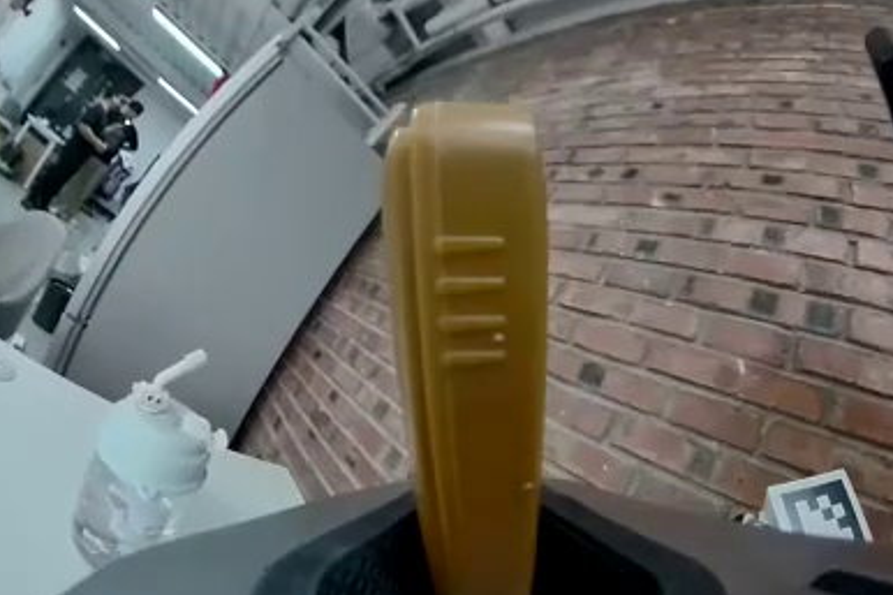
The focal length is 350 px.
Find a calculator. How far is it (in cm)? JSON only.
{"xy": [466, 343], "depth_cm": 6.5}
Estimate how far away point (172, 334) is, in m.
0.706
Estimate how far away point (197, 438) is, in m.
0.221
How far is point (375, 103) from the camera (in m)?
1.464
